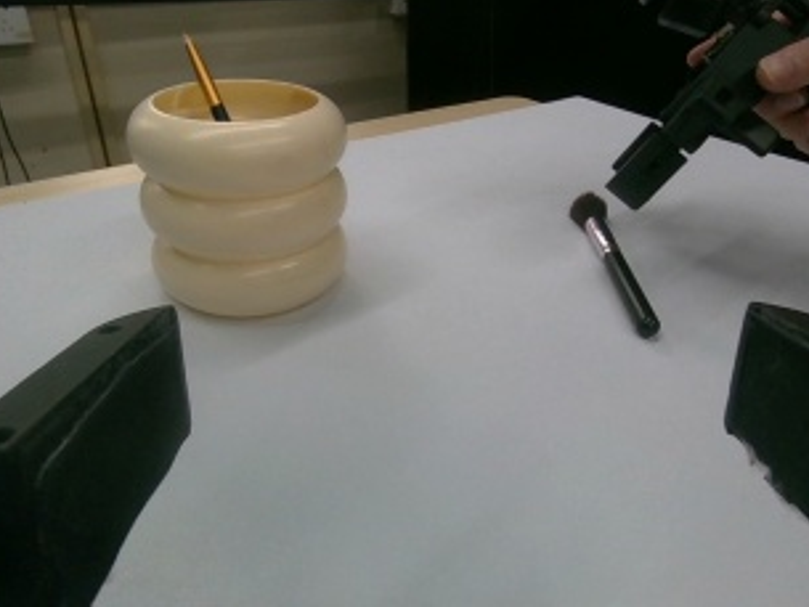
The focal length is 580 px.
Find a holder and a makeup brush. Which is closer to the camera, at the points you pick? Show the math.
Holder: at (232, 197), depth ≈ 25.4 cm
Makeup brush: at (619, 261), depth ≈ 34.4 cm
Depths: 25.4 < 34.4
Closer to the camera: holder
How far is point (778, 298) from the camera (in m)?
0.335
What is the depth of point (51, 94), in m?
1.296
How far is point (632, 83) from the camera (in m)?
1.240
